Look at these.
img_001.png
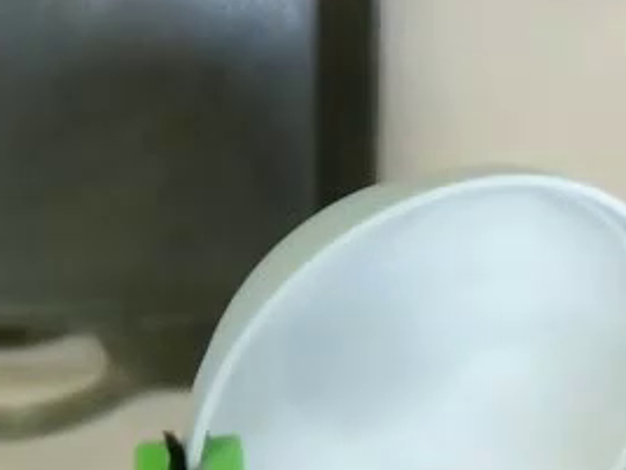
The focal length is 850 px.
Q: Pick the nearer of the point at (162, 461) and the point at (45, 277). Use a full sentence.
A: From the camera's viewpoint, the closer of the point at (162, 461) and the point at (45, 277) is the point at (162, 461).
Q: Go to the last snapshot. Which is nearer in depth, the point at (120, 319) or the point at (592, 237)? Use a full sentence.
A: Looking at the point at (120, 319) and the point at (592, 237), what sits nearer the lens is the point at (592, 237).
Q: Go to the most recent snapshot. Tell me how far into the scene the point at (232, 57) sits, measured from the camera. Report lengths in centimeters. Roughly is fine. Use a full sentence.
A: Measured from the camera, the point at (232, 57) is 31 cm away.
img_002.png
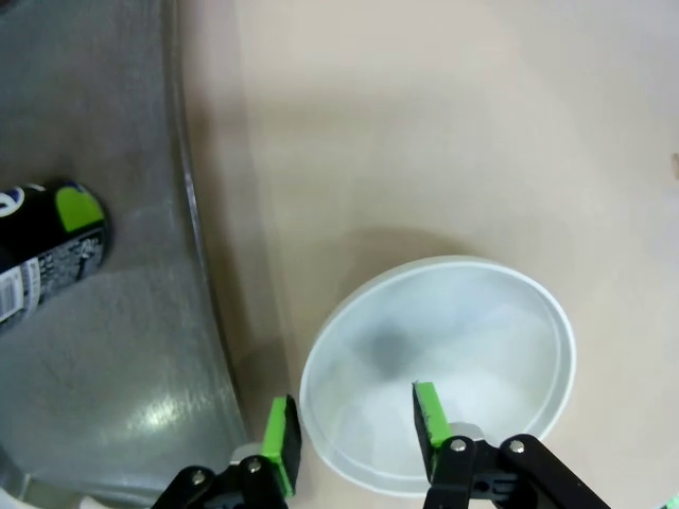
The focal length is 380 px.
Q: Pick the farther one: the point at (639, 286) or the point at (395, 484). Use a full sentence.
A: Between the point at (395, 484) and the point at (639, 286), the one that lies farther from the camera is the point at (639, 286).
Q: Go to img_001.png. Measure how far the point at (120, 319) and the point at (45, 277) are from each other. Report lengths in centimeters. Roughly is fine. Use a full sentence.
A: The vector from the point at (120, 319) to the point at (45, 277) has a length of 3 cm.
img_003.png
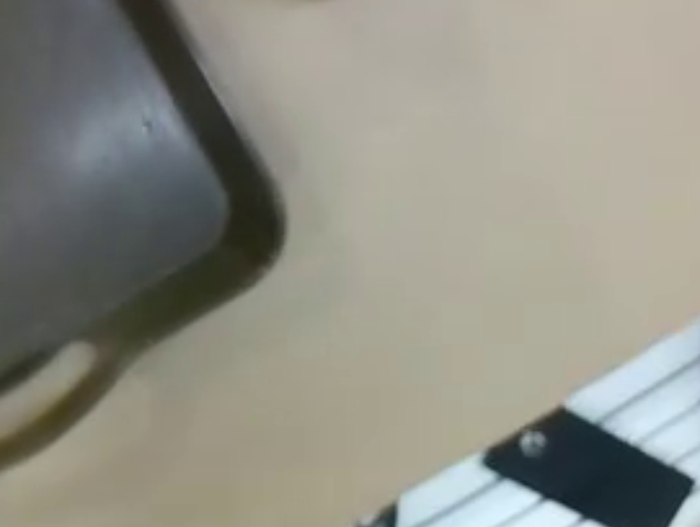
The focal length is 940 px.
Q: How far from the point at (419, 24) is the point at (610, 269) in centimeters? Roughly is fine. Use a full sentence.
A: In the real scene, the point at (610, 269) and the point at (419, 24) are separated by 16 cm, point to point.
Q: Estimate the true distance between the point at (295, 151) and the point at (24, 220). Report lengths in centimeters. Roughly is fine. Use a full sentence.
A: A straight line from the point at (295, 151) to the point at (24, 220) would be 12 cm long.
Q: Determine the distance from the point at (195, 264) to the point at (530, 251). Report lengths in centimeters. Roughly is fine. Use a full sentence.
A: The point at (195, 264) and the point at (530, 251) are 17 cm apart.
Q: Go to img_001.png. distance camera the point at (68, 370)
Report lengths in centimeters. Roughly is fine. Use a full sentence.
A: Measured from the camera, the point at (68, 370) is 33 cm away.
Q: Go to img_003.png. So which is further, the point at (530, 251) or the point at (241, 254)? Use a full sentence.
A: Of the point at (530, 251) and the point at (241, 254), the camera is farther from the point at (530, 251).
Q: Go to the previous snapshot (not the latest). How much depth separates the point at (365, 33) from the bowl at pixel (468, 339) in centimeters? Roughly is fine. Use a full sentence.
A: Along the optical axis, the bowl at pixel (468, 339) is offset behind the point at (365, 33) by 3 cm.
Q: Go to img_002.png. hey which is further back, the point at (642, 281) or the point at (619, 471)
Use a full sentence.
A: Of the point at (642, 281) and the point at (619, 471), the camera is farther from the point at (619, 471).
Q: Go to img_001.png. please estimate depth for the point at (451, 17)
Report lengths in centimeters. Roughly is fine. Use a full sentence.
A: The point at (451, 17) has a depth from the camera of 34 cm.
